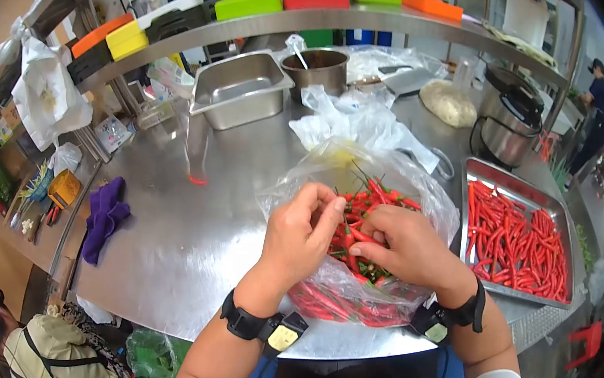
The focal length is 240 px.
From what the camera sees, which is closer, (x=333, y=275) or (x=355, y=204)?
(x=333, y=275)

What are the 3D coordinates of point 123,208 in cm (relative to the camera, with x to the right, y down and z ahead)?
(-41.5, 4.3, 43.2)

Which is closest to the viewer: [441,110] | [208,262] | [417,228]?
[417,228]

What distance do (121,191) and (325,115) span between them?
0.546 m

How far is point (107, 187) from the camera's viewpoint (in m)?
0.471

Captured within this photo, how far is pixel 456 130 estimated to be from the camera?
0.549 m

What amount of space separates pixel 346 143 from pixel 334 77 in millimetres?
358

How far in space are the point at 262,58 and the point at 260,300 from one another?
29.10 inches

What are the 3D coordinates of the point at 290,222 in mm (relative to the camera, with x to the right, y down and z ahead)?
(-11, 33, 230)

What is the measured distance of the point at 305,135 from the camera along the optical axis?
0.507m

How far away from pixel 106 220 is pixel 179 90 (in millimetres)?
446

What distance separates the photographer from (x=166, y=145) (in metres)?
0.593

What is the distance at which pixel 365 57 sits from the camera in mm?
1085

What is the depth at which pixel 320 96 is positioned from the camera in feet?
1.701

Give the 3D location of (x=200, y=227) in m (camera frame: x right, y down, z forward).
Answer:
(-0.202, 0.077, 0.435)

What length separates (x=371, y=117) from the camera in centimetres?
46.3

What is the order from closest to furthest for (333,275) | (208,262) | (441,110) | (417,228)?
(417,228)
(333,275)
(208,262)
(441,110)

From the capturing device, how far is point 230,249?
38.6 cm

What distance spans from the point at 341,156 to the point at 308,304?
0.228m

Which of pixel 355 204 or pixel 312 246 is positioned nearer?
pixel 312 246

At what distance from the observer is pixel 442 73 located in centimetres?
89.8

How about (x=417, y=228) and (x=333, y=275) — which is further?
(x=333, y=275)

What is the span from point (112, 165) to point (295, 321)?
2.365ft
